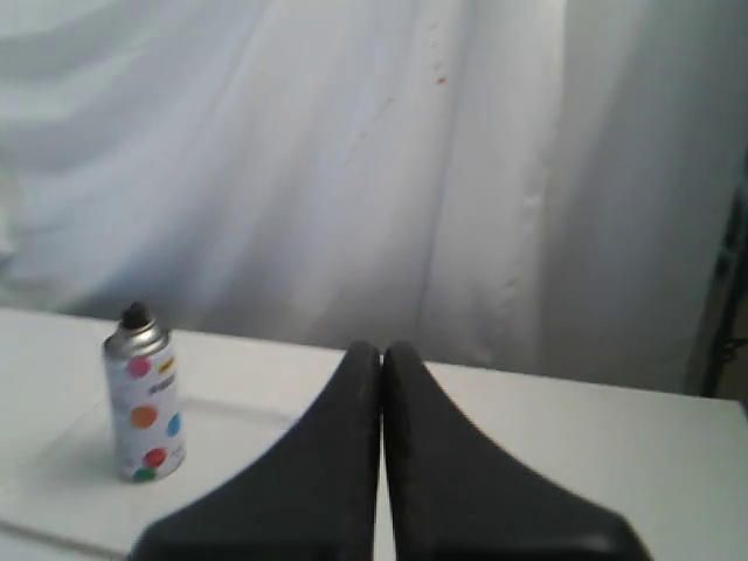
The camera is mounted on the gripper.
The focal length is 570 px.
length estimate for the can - 0.168 m
